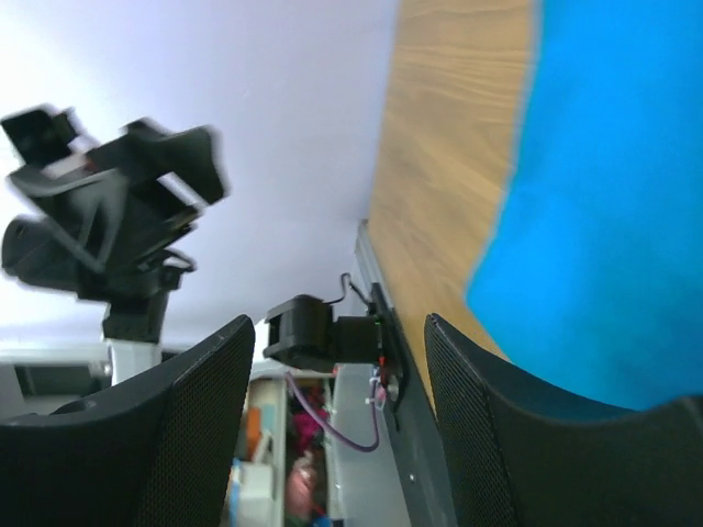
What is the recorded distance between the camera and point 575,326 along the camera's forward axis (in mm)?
187

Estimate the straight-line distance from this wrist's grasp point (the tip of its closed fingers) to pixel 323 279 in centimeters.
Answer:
70.8

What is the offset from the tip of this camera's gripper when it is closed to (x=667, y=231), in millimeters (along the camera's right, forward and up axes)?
(116, 1, 32)

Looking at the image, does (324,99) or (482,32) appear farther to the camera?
(324,99)

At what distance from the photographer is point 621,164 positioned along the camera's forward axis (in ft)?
0.558

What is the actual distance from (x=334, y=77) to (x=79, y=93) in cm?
39.0

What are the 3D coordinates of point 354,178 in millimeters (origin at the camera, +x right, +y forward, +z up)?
(-1, 762, 154)

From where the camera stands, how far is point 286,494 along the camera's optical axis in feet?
6.629

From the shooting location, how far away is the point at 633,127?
0.165 metres

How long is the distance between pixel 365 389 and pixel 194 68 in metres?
0.561

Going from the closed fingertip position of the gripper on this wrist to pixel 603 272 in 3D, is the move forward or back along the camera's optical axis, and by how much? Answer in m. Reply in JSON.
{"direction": "forward", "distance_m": 0.027}

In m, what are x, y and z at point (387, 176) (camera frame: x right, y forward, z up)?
(0.047, 0.616, 0.128)

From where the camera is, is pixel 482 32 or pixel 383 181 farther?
pixel 383 181

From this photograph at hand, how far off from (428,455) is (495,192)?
25.2 centimetres

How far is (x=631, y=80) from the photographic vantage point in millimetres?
167

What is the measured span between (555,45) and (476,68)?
13.8 centimetres

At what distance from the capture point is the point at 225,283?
834mm

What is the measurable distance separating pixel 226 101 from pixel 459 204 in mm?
480

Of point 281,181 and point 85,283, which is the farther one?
point 281,181

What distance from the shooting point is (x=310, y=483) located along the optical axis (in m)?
2.058

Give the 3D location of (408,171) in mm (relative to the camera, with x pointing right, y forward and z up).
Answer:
(64, 514, 112)

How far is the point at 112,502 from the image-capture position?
64mm

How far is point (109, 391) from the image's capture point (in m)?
0.086

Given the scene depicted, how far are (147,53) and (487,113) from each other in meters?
0.557

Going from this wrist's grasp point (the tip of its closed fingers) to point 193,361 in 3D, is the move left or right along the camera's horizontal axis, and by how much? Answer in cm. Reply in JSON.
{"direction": "left", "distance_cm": 3.2}

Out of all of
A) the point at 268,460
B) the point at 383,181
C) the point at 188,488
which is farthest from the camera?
the point at 268,460

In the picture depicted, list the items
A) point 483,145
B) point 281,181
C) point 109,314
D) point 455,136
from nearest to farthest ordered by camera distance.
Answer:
point 483,145 < point 455,136 < point 109,314 < point 281,181
